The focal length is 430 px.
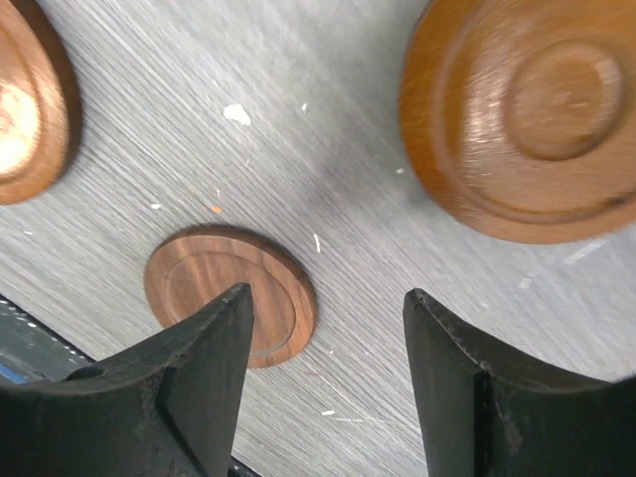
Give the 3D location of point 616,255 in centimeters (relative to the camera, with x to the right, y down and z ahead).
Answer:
(12.5, 0.7, 17.3)

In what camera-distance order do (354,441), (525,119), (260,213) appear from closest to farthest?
(525,119) → (260,213) → (354,441)

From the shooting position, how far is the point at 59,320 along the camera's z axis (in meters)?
0.261

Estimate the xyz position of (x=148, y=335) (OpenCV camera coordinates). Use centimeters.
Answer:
(-9.9, 5.7, 25.3)

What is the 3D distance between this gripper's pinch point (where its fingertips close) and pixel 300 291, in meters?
0.058

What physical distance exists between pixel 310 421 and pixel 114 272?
14.8 centimetres

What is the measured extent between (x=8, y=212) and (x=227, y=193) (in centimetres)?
12.0

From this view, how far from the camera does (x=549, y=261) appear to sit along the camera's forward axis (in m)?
0.180

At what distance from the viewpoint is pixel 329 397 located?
256 mm

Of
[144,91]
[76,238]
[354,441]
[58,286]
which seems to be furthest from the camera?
[354,441]

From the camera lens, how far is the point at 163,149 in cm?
18.6

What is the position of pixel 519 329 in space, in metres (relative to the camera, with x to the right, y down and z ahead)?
(0.097, 0.044, 0.203)

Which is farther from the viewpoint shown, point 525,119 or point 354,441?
point 354,441

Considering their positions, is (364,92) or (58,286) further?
(58,286)

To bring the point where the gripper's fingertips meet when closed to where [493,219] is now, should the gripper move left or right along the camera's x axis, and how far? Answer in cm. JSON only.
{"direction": "right", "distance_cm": 6.5}

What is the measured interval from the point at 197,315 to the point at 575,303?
16.7 cm

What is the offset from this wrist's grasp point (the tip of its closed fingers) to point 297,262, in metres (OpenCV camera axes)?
(-0.013, -0.008, 0.056)

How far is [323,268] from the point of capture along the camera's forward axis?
0.204 m

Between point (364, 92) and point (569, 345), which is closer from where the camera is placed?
point (364, 92)

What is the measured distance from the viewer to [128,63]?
0.552 feet

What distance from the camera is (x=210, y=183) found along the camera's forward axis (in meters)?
0.190

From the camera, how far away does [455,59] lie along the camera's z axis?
0.452 feet

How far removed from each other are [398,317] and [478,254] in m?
0.051

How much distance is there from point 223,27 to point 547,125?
4.69 inches

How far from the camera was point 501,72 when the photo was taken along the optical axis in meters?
0.138

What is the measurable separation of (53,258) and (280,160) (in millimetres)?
144

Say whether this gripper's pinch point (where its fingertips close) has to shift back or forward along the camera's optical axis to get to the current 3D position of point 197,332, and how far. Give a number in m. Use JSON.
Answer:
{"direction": "back", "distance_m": 0.049}
